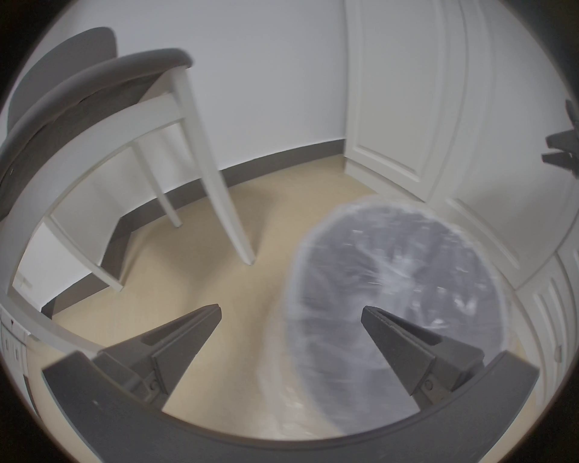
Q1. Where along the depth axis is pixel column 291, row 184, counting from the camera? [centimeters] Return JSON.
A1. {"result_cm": 65.8}

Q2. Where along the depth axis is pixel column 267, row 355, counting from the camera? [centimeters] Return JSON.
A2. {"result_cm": 25.5}

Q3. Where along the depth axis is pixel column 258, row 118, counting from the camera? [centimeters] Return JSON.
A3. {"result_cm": 55.3}

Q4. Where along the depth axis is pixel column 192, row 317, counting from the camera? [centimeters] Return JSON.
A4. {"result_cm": 6.9}

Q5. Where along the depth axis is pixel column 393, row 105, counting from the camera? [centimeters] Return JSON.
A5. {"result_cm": 33.4}

